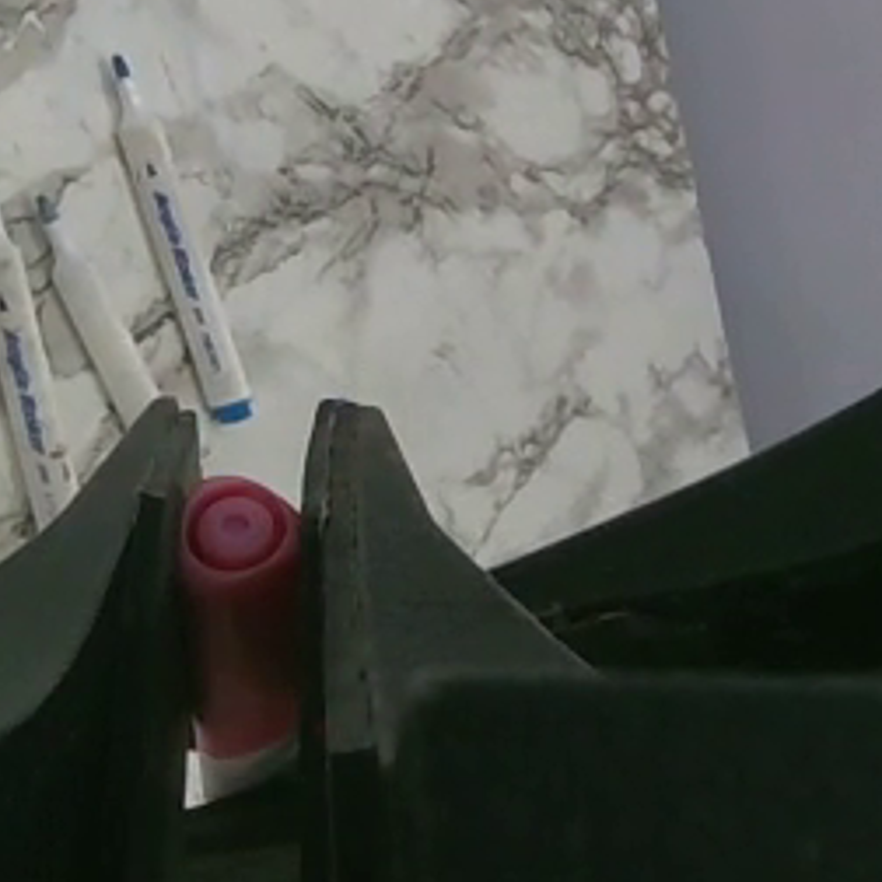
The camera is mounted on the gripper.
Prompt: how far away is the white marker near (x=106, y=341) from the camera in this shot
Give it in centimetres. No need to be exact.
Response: 37 cm.

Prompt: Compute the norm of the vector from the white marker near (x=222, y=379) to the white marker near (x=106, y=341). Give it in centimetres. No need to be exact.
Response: 4 cm.

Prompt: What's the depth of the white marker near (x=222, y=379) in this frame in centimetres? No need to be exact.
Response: 40 cm.

